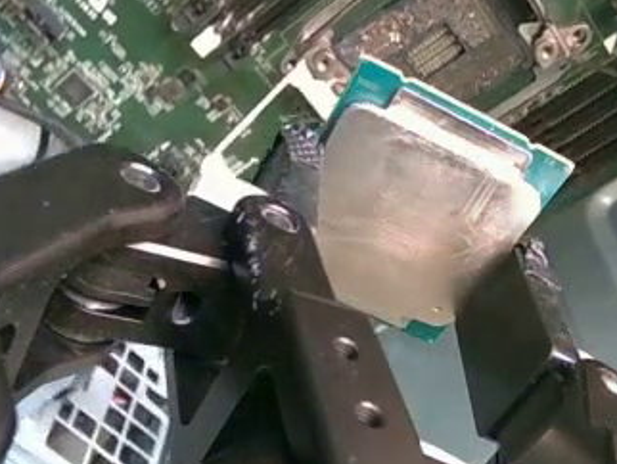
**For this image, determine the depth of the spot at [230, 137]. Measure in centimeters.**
Estimated at 31.4 cm.

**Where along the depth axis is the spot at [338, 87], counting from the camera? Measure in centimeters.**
About 29.5 cm.

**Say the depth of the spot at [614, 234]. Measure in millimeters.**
Approximately 297 mm.

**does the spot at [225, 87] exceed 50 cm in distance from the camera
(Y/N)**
N.

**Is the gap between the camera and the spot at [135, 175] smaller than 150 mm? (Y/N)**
Y.

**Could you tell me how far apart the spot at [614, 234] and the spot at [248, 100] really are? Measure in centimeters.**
They're about 15.5 cm apart.

